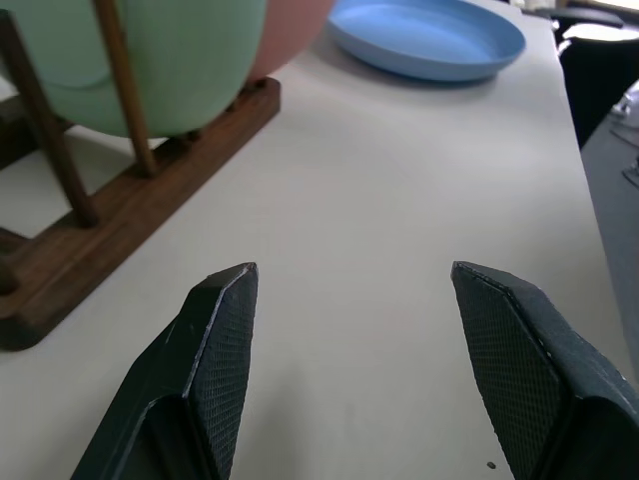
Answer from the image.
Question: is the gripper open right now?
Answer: Yes, fingers are wide apart

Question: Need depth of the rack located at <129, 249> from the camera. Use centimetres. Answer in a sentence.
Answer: The rack located at <129, 249> sits 17.3 cm from the camera.

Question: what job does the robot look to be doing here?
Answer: Probably loading or unloading a dish rack

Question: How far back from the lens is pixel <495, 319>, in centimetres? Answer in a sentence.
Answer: Pixel <495, 319> has a depth from the camera of 7.9 cm.

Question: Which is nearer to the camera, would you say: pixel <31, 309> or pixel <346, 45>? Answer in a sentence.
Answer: From the camera's viewpoint, the closer of pixel <31, 309> and pixel <346, 45> is pixel <31, 309>.

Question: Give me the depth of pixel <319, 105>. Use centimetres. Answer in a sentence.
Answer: The range from the camera to pixel <319, 105> is 28.7 cm.

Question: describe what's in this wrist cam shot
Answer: Two black gripper fingers are open over a white tabletop, with a dark wooden rack holding green and pink dishes on the left and a blue plate toward the back.

